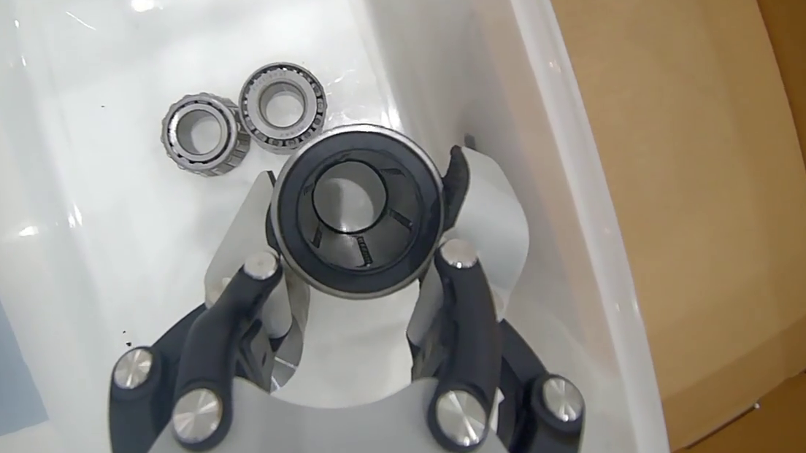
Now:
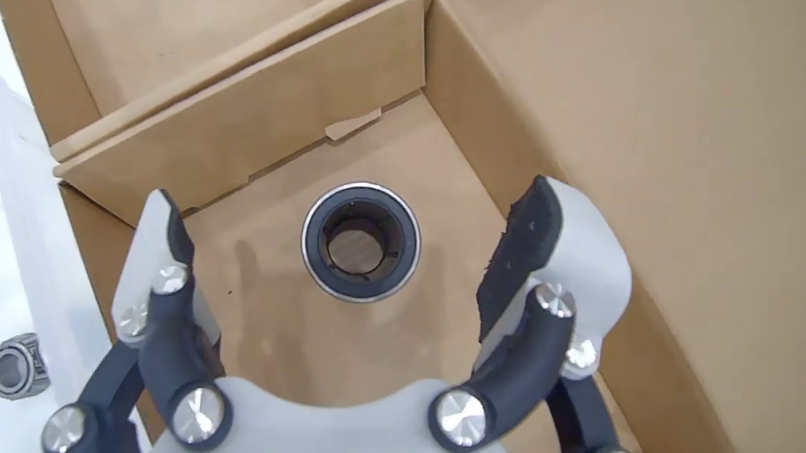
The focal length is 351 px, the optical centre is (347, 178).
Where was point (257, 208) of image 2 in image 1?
out of view
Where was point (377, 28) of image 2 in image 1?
out of view
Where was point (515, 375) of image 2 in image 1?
on the gripper
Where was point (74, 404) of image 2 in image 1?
on the gripper
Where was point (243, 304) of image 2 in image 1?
hidden
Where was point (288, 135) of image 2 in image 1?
out of view
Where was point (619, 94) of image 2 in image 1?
out of view
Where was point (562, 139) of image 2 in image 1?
out of view
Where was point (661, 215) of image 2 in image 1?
out of view
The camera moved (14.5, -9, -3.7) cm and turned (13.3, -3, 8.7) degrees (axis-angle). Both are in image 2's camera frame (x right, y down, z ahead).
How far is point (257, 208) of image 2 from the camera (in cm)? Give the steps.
In image 1: out of view, so can't triangulate
Depth: about 22.1 cm
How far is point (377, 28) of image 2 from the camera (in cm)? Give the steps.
In image 1: out of view, so can't triangulate
Depth: about 17.7 cm
